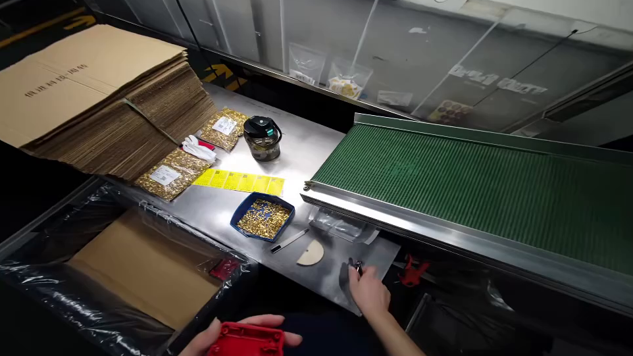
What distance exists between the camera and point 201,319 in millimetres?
437

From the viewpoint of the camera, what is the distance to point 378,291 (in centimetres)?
47.0

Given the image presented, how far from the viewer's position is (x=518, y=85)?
0.493 m

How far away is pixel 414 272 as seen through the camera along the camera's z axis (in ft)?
2.295

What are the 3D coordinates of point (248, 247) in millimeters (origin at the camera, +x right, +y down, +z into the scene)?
(-220, 293, 629)

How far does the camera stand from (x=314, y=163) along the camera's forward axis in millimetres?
797

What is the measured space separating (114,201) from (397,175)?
2.723 ft

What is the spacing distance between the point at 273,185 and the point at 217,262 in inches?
15.01

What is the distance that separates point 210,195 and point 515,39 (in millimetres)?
811

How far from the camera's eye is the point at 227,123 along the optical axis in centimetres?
78.5

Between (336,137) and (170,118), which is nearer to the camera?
(170,118)

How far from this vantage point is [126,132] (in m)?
0.546

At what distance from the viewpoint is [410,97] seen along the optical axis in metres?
0.618

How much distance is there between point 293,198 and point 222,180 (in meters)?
0.267

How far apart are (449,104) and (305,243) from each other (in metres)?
0.637

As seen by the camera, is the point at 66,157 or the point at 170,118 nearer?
the point at 66,157

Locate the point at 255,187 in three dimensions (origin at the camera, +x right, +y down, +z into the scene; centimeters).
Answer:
(-22.5, 4.5, 74.4)

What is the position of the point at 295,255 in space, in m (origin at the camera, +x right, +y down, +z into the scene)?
(-0.066, 0.314, 0.613)

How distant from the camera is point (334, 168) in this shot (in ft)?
1.898

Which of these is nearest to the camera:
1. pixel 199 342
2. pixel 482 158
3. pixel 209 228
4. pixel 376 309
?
pixel 199 342

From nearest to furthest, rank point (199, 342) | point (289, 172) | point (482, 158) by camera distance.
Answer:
point (199, 342)
point (482, 158)
point (289, 172)

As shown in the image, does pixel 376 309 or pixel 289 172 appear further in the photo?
pixel 289 172

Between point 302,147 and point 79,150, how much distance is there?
646 millimetres
